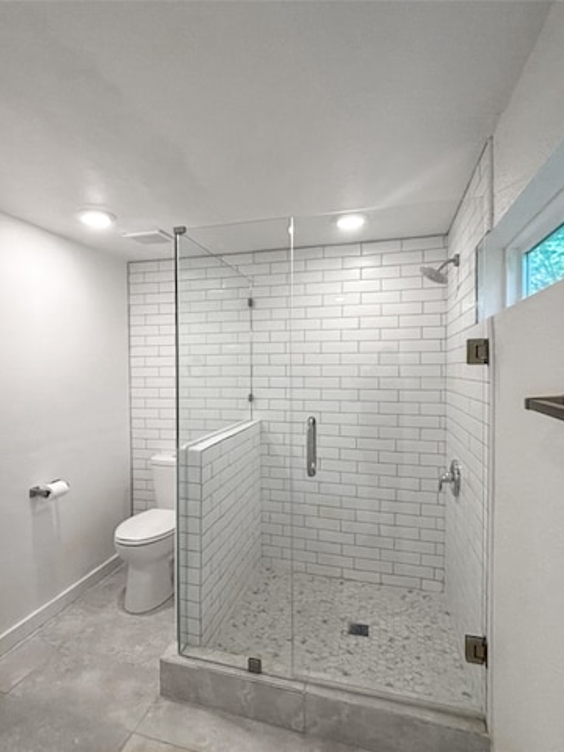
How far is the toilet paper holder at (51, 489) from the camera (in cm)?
240.2
